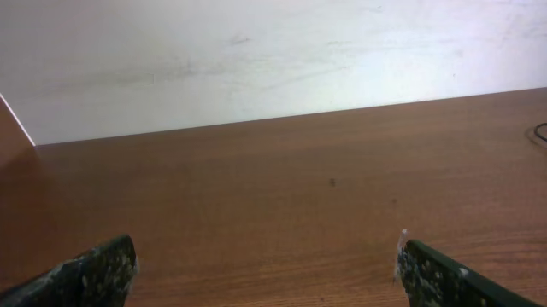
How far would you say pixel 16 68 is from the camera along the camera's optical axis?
1.833 ft

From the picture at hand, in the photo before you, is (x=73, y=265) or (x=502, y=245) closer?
(x=73, y=265)

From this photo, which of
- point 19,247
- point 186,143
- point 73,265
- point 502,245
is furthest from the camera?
point 186,143

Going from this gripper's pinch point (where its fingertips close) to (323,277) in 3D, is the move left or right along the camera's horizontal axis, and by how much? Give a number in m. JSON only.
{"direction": "right", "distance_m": 0.050}

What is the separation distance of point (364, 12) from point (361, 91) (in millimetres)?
158

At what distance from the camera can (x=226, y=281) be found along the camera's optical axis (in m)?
0.28

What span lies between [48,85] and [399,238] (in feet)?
2.34

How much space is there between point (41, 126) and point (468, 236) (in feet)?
2.69

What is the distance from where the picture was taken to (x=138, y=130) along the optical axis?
636 millimetres

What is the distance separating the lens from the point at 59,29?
0.53 m

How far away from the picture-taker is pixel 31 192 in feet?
1.55

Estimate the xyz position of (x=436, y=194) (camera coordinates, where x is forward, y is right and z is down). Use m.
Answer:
(0.357, 0.210, 0.053)

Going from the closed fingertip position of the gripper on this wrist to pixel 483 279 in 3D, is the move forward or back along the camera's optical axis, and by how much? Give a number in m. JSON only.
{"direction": "back", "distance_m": 0.028}

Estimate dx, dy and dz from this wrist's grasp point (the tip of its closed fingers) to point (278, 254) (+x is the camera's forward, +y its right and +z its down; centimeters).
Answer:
(20.9, 0.5, 7.7)

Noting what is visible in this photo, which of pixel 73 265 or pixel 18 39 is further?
pixel 18 39

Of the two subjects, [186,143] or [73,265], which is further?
[186,143]

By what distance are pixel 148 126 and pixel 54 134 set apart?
0.722ft

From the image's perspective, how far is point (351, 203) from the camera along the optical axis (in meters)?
0.36

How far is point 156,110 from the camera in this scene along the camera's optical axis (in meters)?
0.61

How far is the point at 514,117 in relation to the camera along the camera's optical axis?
512 mm

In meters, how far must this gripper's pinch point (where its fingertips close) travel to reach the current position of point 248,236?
0.25

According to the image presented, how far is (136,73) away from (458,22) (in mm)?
658

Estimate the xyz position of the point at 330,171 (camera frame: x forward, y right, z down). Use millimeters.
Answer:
(429, 86, 28)

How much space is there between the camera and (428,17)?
0.54 metres

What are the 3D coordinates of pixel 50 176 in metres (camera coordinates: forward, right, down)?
(0.511, -0.416, 0.043)

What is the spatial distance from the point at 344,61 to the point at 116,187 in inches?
19.28

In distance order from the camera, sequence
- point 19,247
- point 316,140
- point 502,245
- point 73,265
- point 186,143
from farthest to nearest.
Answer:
point 186,143 > point 316,140 > point 19,247 > point 502,245 > point 73,265
